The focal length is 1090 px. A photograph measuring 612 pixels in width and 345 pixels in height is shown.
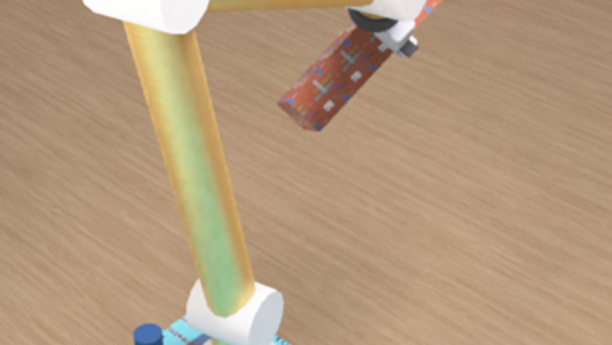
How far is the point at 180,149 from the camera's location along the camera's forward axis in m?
1.079

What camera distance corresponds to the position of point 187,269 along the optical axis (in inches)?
100.21

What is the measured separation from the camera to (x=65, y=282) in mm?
2509

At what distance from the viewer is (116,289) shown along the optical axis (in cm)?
248.9

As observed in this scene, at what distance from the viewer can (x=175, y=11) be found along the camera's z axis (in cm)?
94.3

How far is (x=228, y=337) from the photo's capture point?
1287mm

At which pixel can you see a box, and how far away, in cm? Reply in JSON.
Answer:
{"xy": [367, 47], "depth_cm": 141.3}

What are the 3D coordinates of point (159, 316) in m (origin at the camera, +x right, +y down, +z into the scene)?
(-0.325, 0.318, 2.416)

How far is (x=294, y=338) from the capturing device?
7.731 feet

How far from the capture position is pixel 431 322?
7.859 ft
